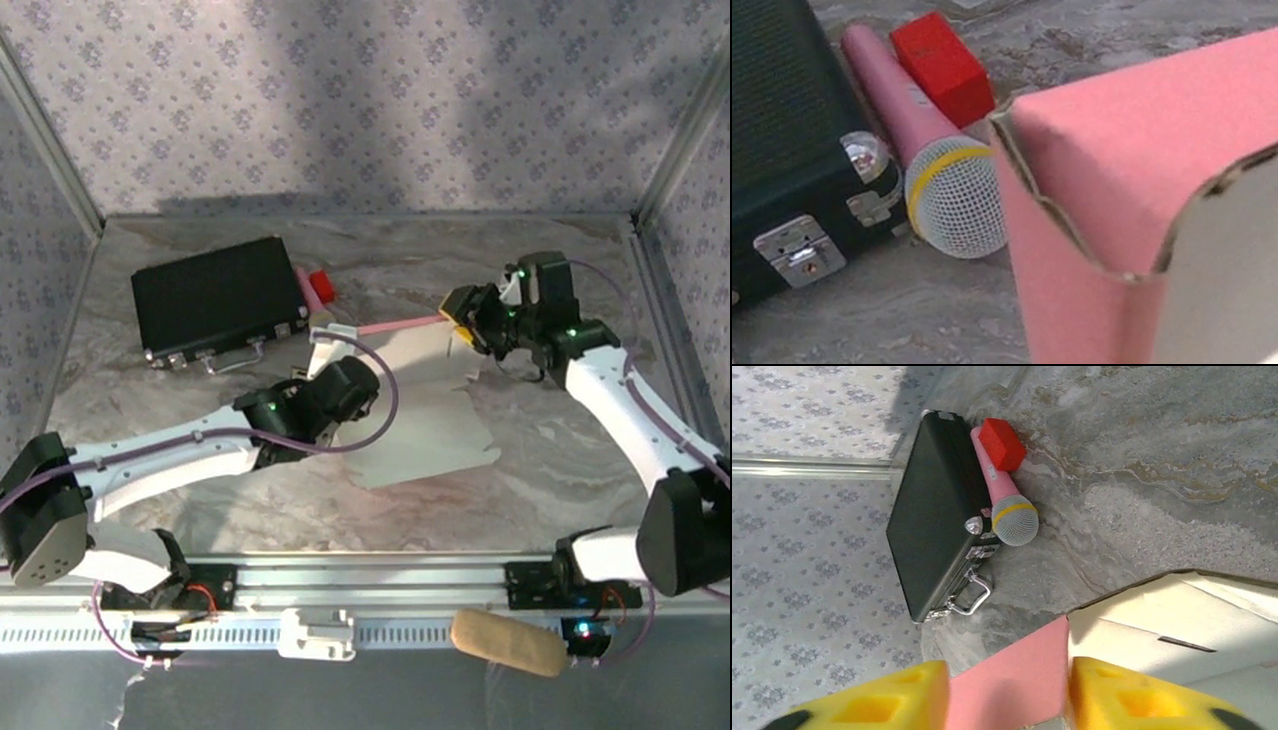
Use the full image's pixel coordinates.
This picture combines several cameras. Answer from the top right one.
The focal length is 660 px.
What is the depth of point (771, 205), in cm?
26.4
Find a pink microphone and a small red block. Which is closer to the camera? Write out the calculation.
Pink microphone: pixel (945, 187), depth ≈ 27.8 cm
Small red block: pixel (940, 64), depth ≈ 34.0 cm
Compare the depths: 27.8 < 34.0
Answer: pink microphone
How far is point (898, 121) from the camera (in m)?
0.32
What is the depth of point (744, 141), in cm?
27.4
